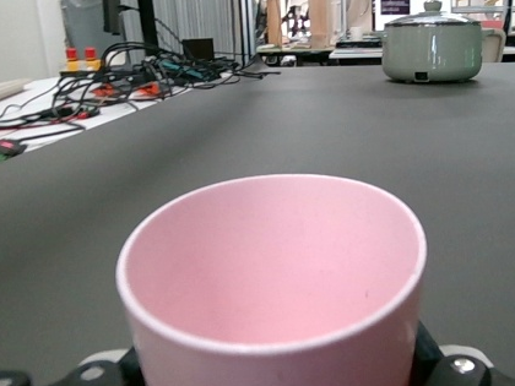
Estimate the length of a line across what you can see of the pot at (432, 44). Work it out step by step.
True size ≈ 22.9 cm
Opposite edges: (384, 41), (481, 41)
Size in pixels = 481 - 384 = 97 px
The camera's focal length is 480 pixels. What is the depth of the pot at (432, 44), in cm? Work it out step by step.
Distance = focal length * true size / size in pixels = 480 * 22.9 / 97 = 113.3 cm
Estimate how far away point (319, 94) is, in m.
1.011
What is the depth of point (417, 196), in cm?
38.3
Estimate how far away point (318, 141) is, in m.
0.585
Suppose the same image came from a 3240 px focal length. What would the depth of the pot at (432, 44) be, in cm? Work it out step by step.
Distance = focal length * true size / size in pixels = 3240 * 22.9 / 97 = 764.9 cm
